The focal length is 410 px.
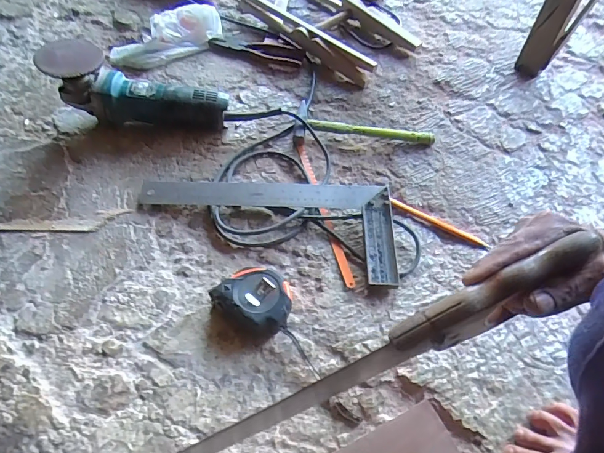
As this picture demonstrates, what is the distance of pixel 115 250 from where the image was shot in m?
0.53

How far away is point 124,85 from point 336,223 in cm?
38.7

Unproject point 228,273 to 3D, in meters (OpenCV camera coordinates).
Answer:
(-0.096, 0.061, 0.523)

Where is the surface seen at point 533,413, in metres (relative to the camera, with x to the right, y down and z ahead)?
(0.249, 0.201, 0.436)

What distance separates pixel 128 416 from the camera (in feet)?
1.35

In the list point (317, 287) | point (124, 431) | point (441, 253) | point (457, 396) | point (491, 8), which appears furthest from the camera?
point (491, 8)

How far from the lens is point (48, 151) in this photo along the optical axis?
616 millimetres

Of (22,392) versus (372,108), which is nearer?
(22,392)

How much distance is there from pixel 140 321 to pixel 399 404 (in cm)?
31.2

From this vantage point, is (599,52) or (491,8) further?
(491,8)

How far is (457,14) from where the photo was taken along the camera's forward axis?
3.212 feet

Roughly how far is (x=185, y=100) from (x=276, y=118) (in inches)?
6.23

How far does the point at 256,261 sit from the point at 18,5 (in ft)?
2.60

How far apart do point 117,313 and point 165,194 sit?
177 millimetres

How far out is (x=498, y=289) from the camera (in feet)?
0.94

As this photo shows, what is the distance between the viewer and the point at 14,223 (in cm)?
53.4

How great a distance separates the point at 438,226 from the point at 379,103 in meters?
0.29

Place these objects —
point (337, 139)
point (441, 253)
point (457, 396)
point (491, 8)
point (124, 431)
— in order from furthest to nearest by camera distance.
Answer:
point (491, 8)
point (337, 139)
point (441, 253)
point (457, 396)
point (124, 431)

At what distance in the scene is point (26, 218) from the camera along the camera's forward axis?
0.54 m

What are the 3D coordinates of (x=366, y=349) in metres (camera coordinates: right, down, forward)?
(0.075, 0.145, 0.476)

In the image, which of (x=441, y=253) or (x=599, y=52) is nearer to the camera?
(x=441, y=253)

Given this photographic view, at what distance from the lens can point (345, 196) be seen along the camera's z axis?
0.58 metres

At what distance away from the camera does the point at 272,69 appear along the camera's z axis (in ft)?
2.68
